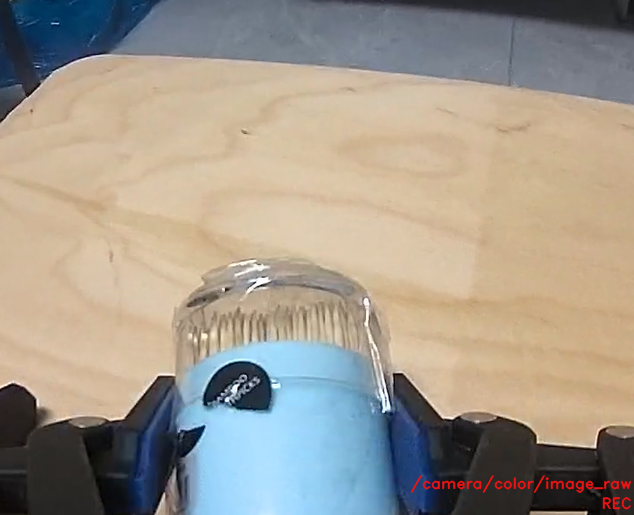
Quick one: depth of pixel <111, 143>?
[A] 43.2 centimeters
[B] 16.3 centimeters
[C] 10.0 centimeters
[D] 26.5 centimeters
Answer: D
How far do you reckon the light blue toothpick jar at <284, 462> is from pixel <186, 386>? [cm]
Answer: 2.7 centimeters
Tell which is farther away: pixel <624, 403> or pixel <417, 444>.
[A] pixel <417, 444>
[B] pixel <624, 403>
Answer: B
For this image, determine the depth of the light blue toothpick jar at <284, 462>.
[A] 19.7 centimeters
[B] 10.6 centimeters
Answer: B
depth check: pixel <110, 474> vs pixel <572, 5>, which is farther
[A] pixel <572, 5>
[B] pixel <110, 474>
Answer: A
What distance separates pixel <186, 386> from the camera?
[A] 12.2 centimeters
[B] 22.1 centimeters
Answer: A
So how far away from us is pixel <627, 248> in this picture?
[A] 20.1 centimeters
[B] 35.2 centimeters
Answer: A
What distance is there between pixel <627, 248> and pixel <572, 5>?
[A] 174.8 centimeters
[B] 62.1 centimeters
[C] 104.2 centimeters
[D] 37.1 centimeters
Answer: C
